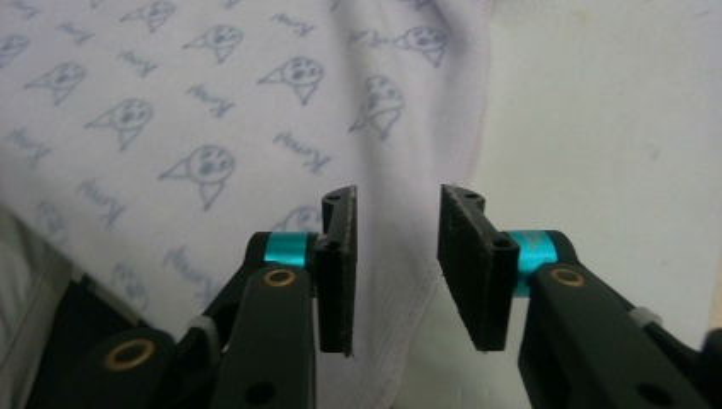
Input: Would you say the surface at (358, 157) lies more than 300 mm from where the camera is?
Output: No.
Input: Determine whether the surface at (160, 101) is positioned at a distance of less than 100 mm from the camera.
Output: No.
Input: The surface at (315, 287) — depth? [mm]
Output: About 75 mm.
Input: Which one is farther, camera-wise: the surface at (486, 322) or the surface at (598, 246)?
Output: The surface at (598, 246).
